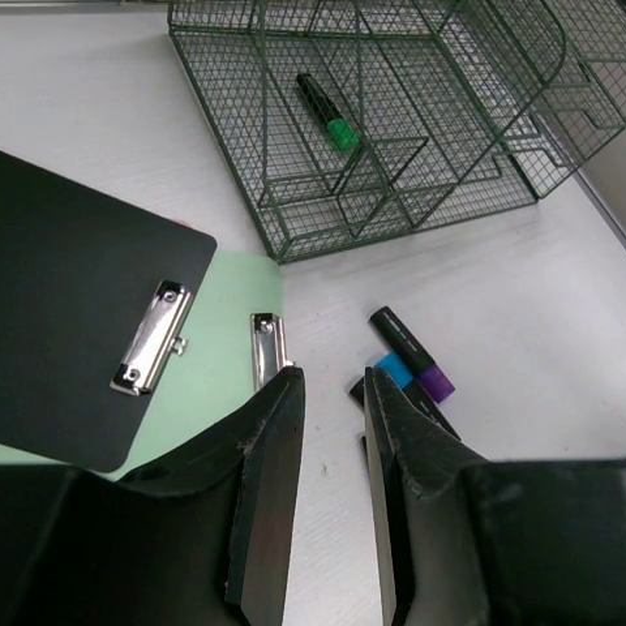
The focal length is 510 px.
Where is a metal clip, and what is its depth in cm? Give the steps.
Location: (157, 339)
Opposite edges: (133, 395), (186, 288)
Apparent size = √((186 − 133)² + (395 − 288)²) = 119 px
Physical size ≈ 9.7 cm
Distance = focal length × physical size / apparent size = 510 × 9.7 / 119 = 41.6 cm
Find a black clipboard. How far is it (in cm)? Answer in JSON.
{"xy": [52, 268], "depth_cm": 39.7}
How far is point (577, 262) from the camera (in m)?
0.666
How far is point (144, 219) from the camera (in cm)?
44.6
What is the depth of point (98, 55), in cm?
50.1
